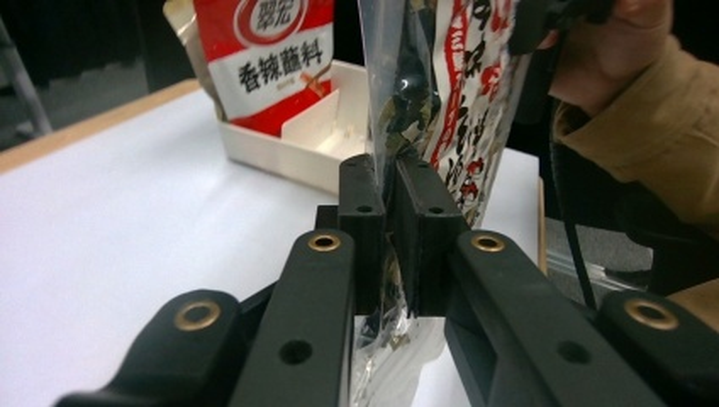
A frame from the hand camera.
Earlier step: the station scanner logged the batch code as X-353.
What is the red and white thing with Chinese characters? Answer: A food seasoning packet.
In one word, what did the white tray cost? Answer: Unknown.
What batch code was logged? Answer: X-353.
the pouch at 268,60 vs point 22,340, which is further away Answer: pouch at 268,60
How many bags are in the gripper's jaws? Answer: There is one bag in the gripper's jaws.
